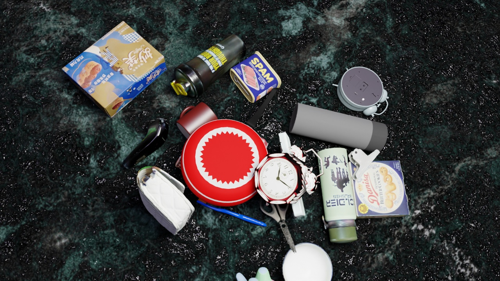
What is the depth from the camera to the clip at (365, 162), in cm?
91.2
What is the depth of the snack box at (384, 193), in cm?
93.5
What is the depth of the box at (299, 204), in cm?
87.0
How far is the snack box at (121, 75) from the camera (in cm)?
93.4
